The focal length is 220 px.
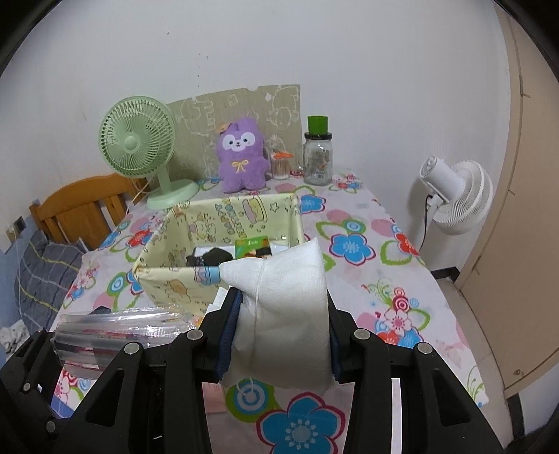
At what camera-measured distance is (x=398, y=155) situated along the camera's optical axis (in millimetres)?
642

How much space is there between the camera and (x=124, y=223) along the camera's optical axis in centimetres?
48.9

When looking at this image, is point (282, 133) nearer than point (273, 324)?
No

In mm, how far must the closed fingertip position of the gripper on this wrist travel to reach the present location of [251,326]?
38

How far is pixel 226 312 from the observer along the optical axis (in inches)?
3.58

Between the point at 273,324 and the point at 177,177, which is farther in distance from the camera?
the point at 177,177

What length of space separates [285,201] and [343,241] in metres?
0.133

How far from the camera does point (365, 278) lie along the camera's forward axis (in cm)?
29.6

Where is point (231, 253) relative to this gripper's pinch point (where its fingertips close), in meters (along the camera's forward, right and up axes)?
(0.216, -0.077, 0.013)

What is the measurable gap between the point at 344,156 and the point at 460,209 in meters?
0.428

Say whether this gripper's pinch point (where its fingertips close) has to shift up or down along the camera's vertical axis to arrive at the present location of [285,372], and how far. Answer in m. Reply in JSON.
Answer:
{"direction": "down", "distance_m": 0.025}

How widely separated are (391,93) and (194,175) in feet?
2.364

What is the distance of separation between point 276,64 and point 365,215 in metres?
0.496

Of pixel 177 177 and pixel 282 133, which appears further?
pixel 177 177

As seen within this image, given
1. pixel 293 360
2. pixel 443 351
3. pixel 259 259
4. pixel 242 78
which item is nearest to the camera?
pixel 293 360

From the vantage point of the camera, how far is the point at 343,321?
85 millimetres

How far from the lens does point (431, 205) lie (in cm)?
58.8

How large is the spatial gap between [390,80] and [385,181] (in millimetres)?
376

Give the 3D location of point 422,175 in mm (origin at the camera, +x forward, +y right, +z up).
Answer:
(576, 480, 213)

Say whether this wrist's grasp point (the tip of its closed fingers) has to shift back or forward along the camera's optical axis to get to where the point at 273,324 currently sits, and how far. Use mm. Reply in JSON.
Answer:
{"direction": "back", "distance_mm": 41}

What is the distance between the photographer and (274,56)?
0.454 metres

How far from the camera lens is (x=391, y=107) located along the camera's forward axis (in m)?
0.540

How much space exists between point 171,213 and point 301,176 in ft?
1.397

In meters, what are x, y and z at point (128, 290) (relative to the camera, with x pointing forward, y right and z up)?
(0.303, -0.261, -0.090)

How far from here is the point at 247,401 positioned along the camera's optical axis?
0.573 ft

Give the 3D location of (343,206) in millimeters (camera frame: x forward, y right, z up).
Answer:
(467, 149, 74)

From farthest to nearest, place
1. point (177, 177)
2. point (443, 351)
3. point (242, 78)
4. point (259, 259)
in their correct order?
point (177, 177) > point (242, 78) > point (443, 351) > point (259, 259)
